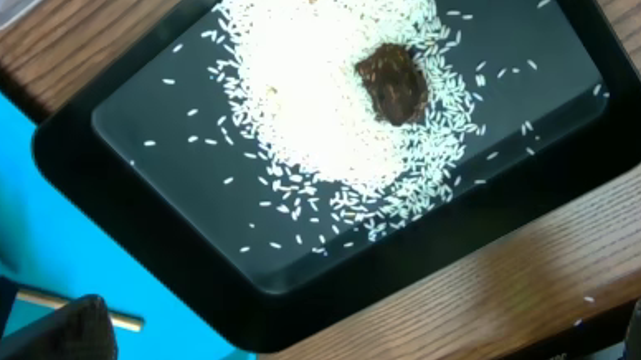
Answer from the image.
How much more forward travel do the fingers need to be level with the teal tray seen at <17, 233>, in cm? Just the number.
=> 21.6
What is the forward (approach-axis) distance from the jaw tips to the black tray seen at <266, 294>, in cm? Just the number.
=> 20.6
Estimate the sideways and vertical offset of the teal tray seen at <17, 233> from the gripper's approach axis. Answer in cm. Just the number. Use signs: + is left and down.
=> +23.1, +13.6
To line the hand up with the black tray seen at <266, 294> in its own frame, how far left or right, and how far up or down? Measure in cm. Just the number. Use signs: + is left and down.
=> +6.8, +17.6
